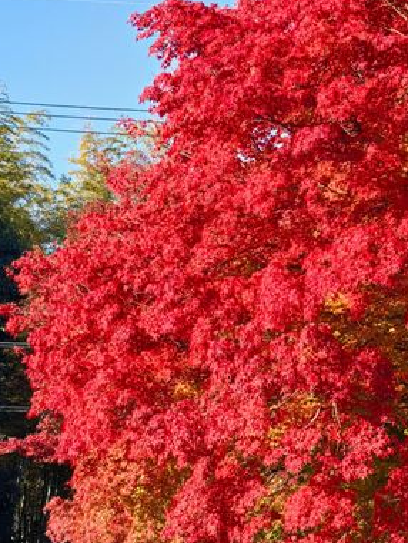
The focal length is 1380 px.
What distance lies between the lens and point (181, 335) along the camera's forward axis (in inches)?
535

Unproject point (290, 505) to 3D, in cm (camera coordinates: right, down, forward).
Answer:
(79, 215, 1266)

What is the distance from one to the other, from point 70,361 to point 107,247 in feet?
4.87

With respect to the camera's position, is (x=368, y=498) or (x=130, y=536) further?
(x=130, y=536)

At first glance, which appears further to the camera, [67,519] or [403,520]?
[67,519]

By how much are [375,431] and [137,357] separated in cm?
320

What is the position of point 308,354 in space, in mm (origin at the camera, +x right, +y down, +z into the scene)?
(904, 714, 11921)

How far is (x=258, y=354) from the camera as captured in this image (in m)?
12.5

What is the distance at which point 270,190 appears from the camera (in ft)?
41.6

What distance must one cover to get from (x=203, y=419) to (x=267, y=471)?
47.0 inches

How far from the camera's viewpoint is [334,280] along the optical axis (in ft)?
39.1

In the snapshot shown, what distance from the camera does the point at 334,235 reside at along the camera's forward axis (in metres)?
12.5

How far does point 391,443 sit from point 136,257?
3207mm

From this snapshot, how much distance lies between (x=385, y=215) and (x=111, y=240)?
3589mm

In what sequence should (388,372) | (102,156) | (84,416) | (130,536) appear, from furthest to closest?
(102,156)
(130,536)
(84,416)
(388,372)

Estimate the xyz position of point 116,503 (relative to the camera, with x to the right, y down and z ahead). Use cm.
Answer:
(-118, 312, 1844)

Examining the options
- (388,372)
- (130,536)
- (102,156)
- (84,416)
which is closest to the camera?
(388,372)

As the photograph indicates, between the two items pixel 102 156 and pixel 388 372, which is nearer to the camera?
pixel 388 372

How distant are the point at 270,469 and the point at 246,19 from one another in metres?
4.61

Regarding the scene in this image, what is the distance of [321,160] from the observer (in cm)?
1289

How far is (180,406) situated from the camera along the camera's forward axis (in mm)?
13692

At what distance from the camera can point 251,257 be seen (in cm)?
1339

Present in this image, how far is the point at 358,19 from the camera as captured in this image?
1318cm
